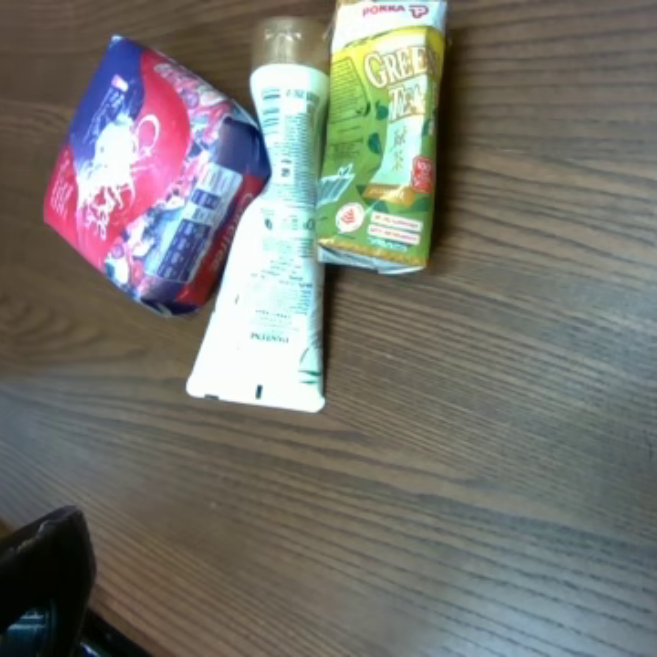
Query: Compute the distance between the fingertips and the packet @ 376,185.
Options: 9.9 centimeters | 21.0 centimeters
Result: 21.0 centimeters
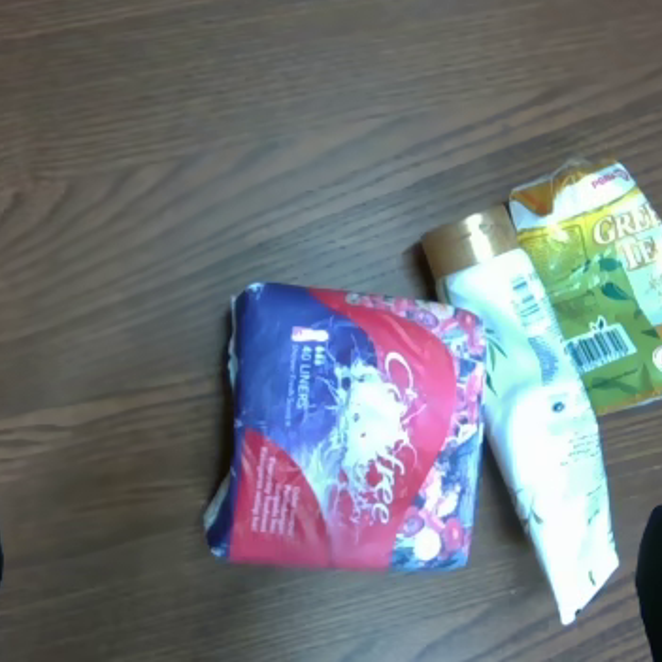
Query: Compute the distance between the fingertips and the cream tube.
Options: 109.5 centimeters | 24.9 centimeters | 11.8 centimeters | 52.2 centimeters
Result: 24.9 centimeters
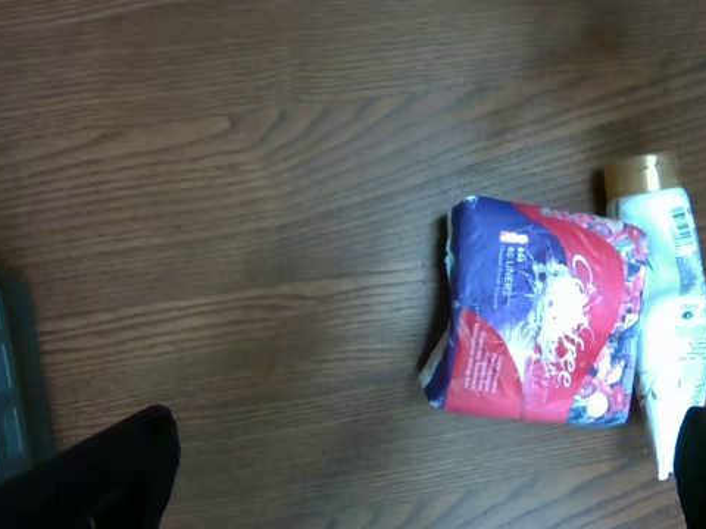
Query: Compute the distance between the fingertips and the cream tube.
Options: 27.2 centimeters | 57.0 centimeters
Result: 27.2 centimeters
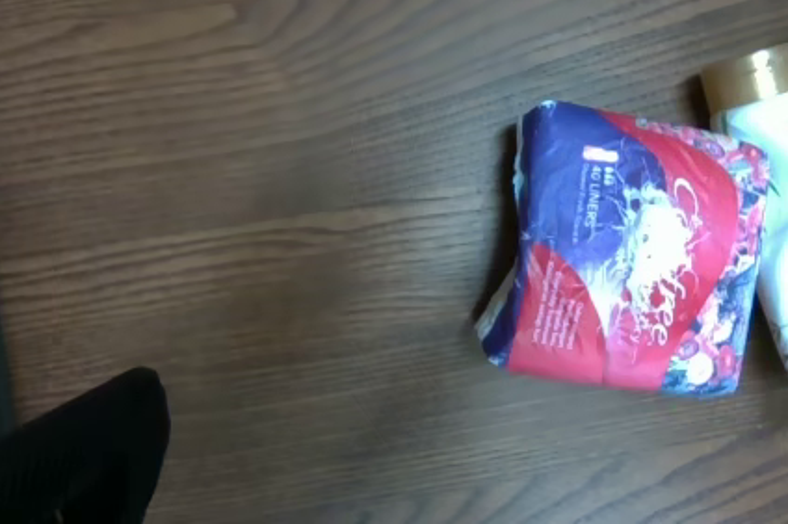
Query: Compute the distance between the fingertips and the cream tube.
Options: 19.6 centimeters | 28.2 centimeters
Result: 28.2 centimeters
